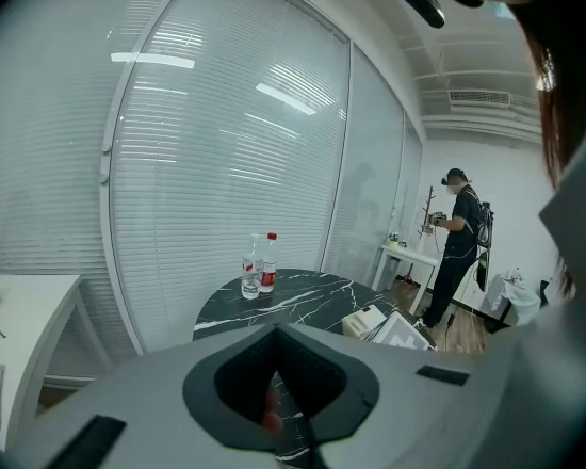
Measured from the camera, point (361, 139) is 102 cm away.
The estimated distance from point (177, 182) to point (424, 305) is 305 cm.
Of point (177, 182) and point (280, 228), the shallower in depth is point (177, 182).
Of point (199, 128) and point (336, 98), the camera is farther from point (336, 98).
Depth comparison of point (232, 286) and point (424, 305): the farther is point (424, 305).
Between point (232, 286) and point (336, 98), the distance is 115 cm.
